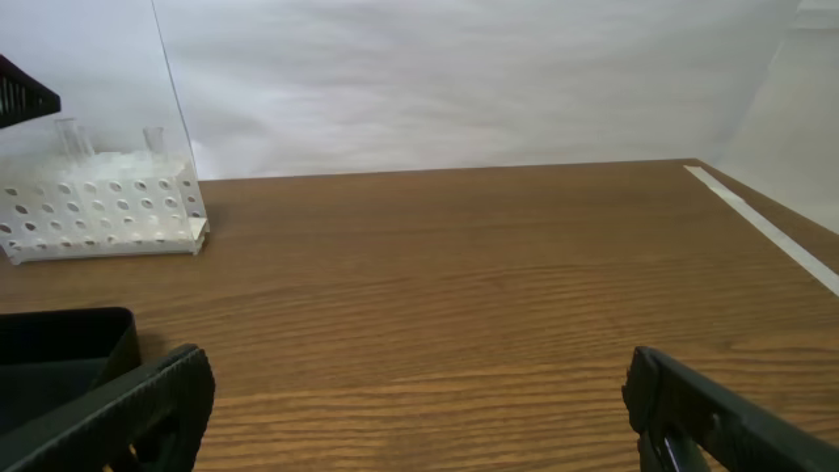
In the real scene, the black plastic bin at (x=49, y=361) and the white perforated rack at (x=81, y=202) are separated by 6 in, point to point.
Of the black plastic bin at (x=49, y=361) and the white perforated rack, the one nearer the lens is the black plastic bin.
